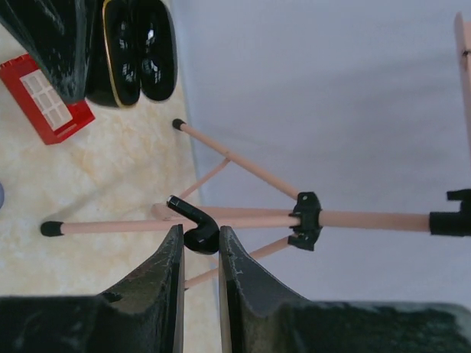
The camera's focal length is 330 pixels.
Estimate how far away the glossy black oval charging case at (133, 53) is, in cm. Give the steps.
Real size: about 4.1 cm
Endpoints: (92, 53), (175, 53)
Apparent size = 175 - 92 = 83 px
Depth = focal length * real size / apparent size = 330 * 4.1 / 83 = 16.3 cm
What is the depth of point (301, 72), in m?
0.556
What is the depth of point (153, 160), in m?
0.577
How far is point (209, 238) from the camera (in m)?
0.138
